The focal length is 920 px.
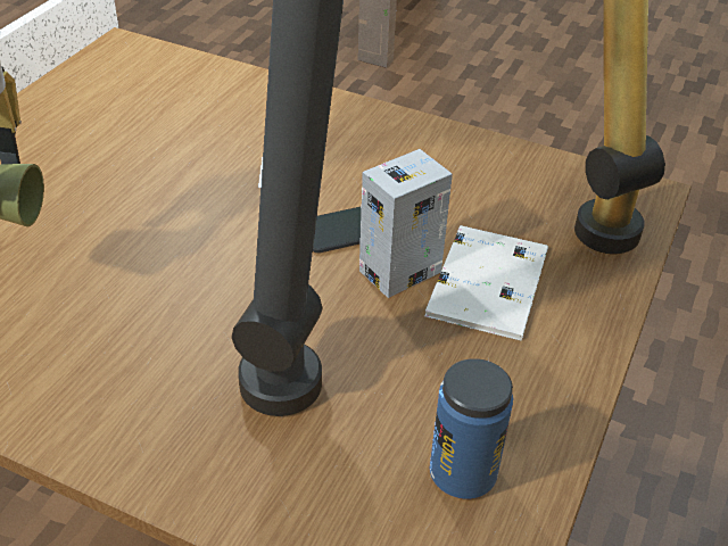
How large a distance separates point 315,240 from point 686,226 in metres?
1.394

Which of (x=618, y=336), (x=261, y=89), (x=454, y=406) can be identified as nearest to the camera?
(x=454, y=406)

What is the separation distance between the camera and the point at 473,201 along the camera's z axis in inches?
55.67

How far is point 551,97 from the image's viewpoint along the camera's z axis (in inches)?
111.75

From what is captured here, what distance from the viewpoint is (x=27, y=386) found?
111.7 cm

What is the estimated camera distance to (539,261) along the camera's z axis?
1.300m

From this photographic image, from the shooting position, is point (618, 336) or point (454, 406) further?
point (618, 336)

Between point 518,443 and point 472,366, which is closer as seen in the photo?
point 472,366

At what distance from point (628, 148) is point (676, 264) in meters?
1.118

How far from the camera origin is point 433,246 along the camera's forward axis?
4.082ft

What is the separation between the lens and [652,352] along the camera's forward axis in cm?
204.8

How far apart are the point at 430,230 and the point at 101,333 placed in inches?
17.58

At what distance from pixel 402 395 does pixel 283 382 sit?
148 mm

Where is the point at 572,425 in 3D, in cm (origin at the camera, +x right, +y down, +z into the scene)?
(24.8, 18.2, 109.6)

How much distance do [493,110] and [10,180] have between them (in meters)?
1.930

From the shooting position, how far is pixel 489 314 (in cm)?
121.7

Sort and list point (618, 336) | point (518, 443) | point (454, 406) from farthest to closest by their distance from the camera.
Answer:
point (618, 336) > point (518, 443) > point (454, 406)

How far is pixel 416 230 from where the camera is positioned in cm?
120.0

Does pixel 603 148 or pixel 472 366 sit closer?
pixel 472 366

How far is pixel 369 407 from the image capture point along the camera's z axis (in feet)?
3.632

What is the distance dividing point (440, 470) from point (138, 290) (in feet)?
1.635

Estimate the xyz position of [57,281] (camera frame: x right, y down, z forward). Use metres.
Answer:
(-0.417, 0.012, 1.255)

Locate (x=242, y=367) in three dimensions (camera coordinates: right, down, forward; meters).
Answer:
(-0.145, 0.113, 1.102)
